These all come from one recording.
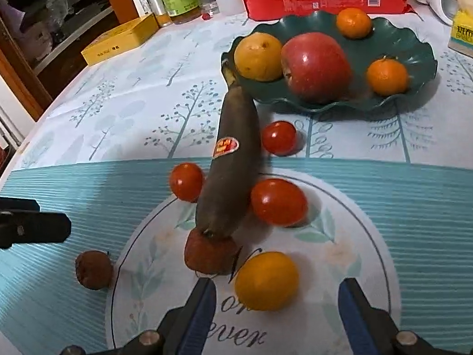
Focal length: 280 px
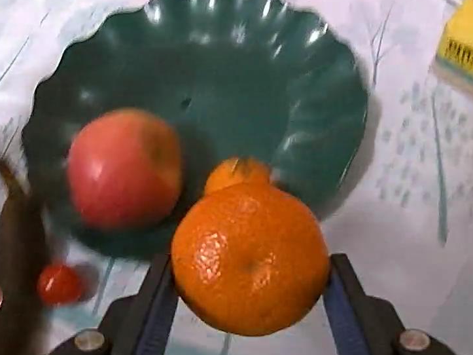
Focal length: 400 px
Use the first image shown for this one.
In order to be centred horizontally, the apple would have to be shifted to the left.
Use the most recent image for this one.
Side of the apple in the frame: left.
